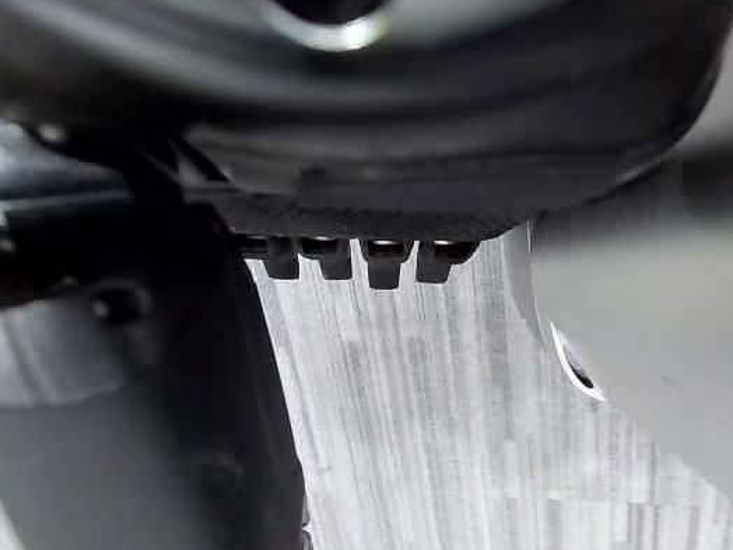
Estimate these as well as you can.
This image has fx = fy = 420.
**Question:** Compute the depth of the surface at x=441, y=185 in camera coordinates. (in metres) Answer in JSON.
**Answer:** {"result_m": 0.062}

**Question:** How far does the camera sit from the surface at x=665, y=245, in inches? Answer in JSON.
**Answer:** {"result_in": 3.8}

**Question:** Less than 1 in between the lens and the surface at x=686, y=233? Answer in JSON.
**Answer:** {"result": false}

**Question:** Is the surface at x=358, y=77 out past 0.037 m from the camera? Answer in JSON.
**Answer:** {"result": true}

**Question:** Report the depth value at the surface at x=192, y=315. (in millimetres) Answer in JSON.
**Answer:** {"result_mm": 62}

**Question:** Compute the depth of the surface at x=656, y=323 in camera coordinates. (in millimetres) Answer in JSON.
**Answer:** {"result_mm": 100}

